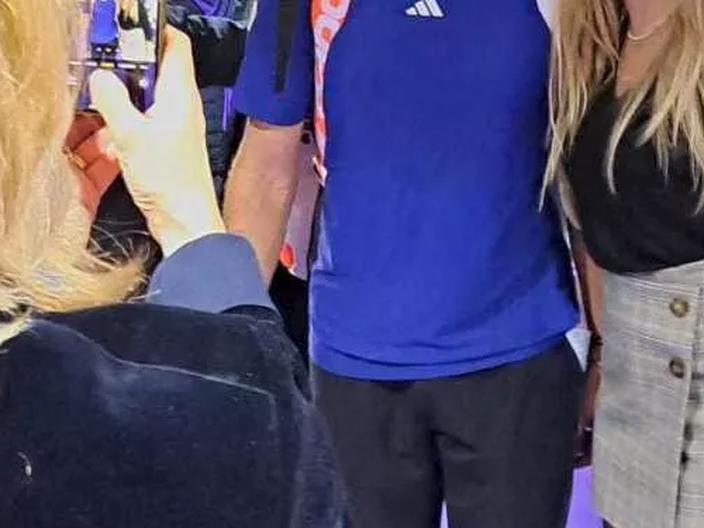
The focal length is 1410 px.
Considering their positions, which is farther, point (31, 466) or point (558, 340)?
point (558, 340)

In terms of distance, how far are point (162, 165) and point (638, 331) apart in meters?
1.06

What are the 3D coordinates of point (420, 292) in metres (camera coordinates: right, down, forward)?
(0.09, 0.04, 1.92)

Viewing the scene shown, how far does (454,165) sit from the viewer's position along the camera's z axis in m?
1.90

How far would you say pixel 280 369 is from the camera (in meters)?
0.61

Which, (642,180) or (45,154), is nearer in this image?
(45,154)

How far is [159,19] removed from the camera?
3.23 feet

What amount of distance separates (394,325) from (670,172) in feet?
1.42

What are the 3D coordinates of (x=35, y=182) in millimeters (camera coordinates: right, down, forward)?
(-137, -35, 605)

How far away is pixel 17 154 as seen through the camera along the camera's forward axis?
1.87ft

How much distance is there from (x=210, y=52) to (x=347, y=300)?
0.64 meters

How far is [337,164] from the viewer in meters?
1.96

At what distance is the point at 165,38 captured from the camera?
3.15 feet

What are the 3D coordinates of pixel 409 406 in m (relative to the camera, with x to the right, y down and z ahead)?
(0.07, 0.19, 1.97)

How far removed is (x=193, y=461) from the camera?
1.80ft

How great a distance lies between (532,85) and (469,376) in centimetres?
39

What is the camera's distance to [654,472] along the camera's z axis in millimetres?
1775

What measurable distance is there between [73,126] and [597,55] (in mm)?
1047

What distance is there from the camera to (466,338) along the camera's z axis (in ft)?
6.29

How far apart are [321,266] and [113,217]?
83 centimetres

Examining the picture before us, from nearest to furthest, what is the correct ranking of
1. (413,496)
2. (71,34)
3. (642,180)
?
(71,34) < (642,180) < (413,496)

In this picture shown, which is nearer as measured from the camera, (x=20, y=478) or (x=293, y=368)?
(x=20, y=478)

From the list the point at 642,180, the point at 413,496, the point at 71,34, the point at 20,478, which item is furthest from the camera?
the point at 413,496
